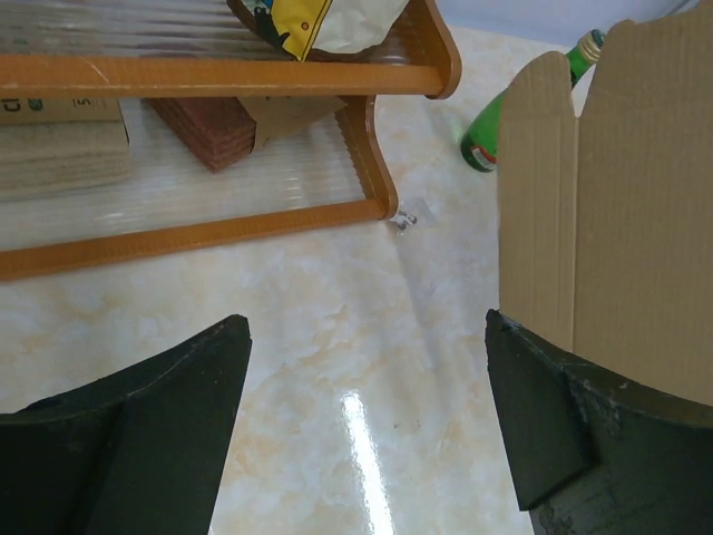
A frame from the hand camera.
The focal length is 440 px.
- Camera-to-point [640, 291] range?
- Roughly 25 cm.
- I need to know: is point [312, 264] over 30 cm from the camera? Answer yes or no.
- Yes.
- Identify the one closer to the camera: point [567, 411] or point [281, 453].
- Point [567, 411].
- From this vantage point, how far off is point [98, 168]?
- Roughly 32 cm.
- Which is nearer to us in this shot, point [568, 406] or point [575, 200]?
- Point [568, 406].
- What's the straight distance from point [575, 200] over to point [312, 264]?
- Roughly 23 cm.
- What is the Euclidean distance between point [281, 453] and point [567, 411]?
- Roughly 30 cm.
